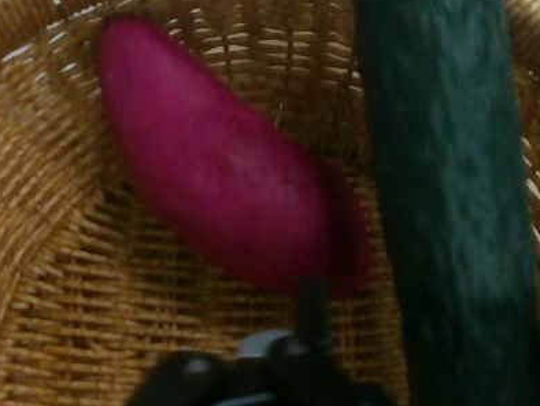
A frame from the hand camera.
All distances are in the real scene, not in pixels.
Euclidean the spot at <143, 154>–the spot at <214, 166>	2.4 cm.
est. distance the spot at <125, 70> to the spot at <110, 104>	1.3 cm.
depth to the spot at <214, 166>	24.7 cm.
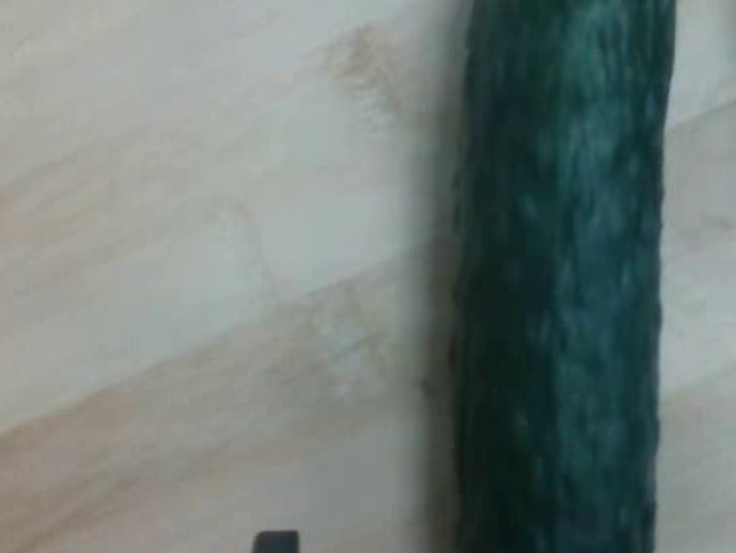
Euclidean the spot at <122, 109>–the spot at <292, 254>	4.8 cm.
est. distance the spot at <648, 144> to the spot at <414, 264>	5.4 cm.
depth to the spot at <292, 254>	24.4 cm.
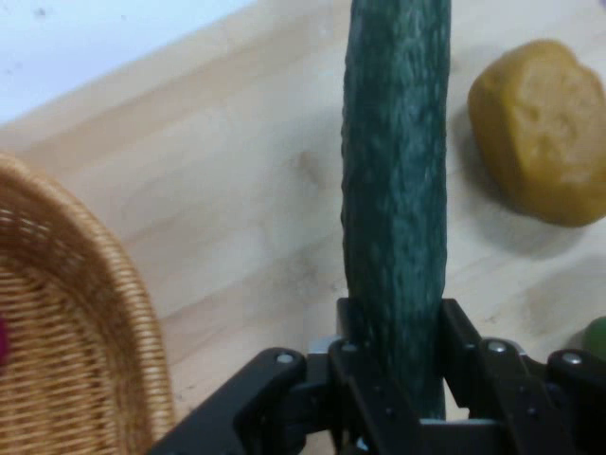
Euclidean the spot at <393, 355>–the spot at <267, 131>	18.7 cm.
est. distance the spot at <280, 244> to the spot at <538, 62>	15.3 cm.
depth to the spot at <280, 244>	30.6 cm.
